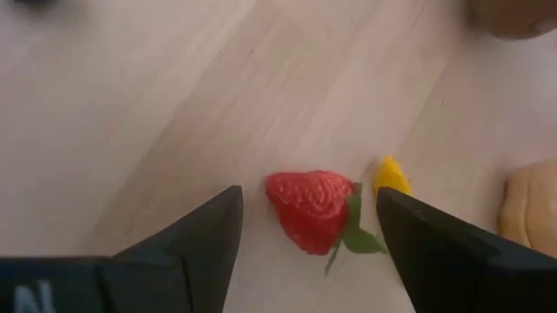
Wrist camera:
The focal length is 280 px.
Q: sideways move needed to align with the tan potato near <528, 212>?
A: Right 0.113 m
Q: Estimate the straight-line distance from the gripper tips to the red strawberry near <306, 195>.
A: About 0.007 m
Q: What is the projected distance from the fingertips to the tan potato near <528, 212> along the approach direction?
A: About 0.024 m
